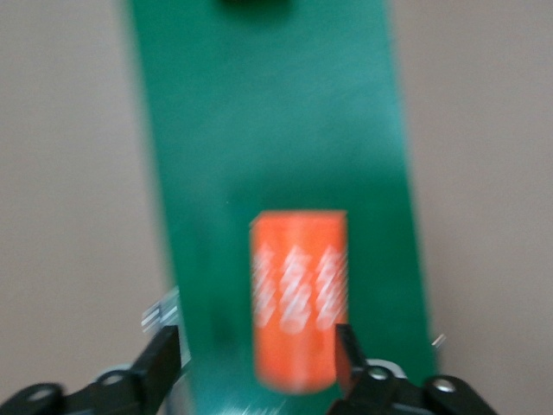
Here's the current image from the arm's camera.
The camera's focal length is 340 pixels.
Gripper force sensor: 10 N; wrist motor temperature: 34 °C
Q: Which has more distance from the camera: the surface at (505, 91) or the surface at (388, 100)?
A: It would be the surface at (505, 91).
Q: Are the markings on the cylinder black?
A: No, they're white.
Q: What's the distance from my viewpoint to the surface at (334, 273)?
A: The camera is 166 mm from the surface at (334, 273).
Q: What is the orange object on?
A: The green strip.
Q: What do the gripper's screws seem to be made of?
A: They seem to be made of metal.
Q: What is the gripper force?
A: The gripper force is 10 N.
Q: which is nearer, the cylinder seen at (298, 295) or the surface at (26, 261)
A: Should be the cylinder seen at (298, 295).
